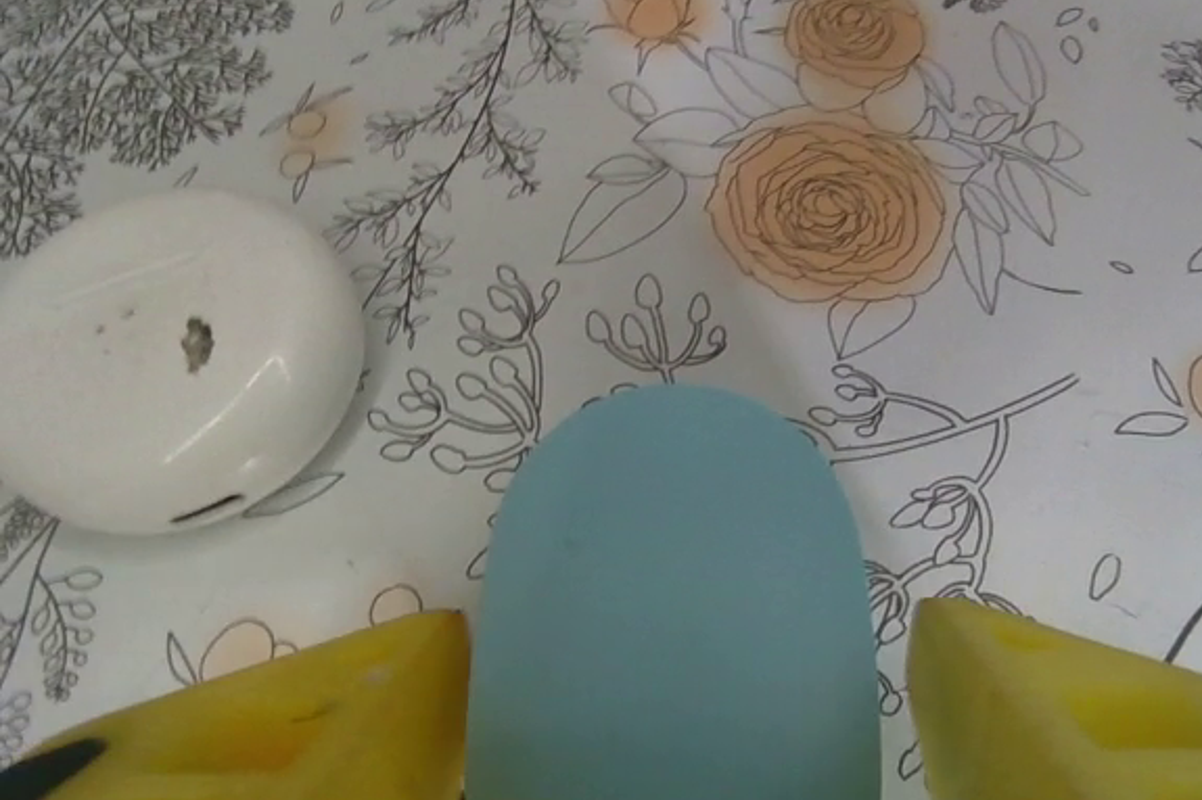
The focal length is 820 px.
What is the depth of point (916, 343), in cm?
12.3
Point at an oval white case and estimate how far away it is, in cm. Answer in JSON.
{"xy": [182, 331], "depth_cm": 10.2}
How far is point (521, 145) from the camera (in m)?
0.14
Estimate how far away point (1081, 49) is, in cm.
15.0
